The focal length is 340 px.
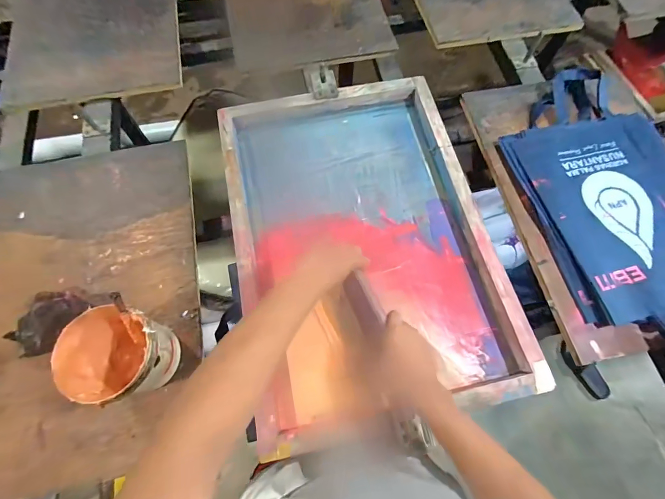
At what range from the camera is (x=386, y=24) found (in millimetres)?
857

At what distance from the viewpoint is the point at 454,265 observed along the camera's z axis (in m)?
0.615

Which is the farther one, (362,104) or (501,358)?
(362,104)

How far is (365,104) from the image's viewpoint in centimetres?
76.0

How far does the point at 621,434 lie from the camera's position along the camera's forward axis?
4.438 feet

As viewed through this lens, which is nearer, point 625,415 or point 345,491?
point 345,491

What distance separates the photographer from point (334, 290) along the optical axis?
555 millimetres

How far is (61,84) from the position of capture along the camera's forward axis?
32.05 inches

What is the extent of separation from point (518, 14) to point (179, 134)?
1279mm

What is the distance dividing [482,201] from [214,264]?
38.80 inches

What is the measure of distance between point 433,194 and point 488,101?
0.961 ft

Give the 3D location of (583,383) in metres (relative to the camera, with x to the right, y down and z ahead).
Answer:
(1.003, 0.535, 1.359)

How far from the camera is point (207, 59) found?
2082 mm

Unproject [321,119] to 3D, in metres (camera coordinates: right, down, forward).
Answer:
(-0.024, -0.285, 0.747)

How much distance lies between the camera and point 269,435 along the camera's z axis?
1.631ft

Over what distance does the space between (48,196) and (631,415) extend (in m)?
2.061

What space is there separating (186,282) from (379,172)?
431 millimetres

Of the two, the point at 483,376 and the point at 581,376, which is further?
the point at 581,376

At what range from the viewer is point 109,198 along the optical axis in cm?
69.2

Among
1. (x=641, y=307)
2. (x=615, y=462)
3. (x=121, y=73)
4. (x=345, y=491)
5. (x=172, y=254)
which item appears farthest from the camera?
(x=615, y=462)

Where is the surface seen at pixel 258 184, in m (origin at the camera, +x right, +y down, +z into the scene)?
(-0.153, -0.134, 0.705)

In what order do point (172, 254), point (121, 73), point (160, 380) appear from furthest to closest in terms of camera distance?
point (121, 73), point (172, 254), point (160, 380)

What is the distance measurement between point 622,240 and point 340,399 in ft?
2.177
